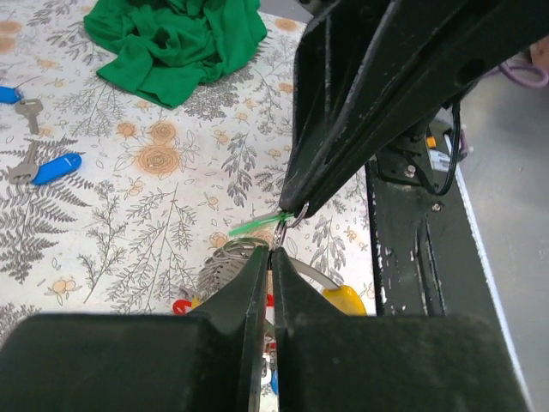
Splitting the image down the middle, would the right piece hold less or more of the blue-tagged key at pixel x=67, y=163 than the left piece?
Less.

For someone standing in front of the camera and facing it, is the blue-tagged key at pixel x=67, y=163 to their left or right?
Right.

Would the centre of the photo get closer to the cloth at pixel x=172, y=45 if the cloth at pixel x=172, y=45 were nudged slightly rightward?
Yes.

